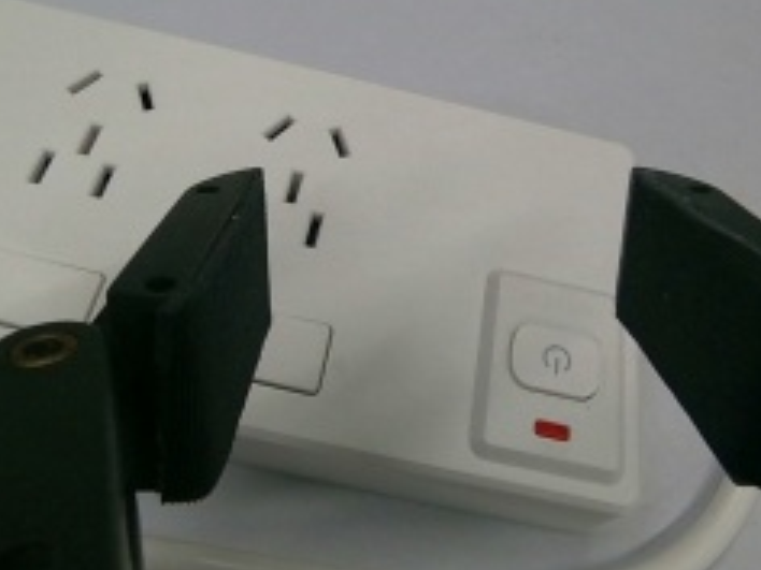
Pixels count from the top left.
A string stretched from the power button seen at (556, 362) to the strip seen at (40, 185) would measure 0.11 m.
From the lens, the power button is about 0.13 m away.
